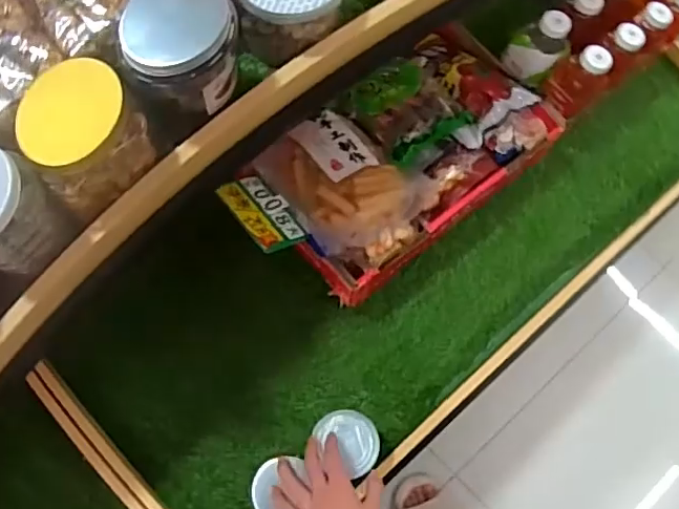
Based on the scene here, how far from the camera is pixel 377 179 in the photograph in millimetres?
852

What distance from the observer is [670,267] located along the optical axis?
1.689 metres

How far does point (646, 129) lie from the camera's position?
3.485ft

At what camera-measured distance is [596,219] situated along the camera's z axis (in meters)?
1.019

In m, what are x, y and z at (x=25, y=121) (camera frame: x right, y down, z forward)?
(-0.247, -0.113, 0.456)

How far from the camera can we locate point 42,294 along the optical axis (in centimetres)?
52.2

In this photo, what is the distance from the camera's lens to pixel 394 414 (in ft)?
2.954

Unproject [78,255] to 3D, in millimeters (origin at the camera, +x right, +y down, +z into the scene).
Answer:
(-228, -10, 530)

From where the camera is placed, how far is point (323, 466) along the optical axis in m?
0.724

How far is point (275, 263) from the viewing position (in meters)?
0.945

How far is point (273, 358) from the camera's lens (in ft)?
3.019

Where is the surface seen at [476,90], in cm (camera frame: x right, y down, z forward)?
(18.4, -23.9, 89.7)
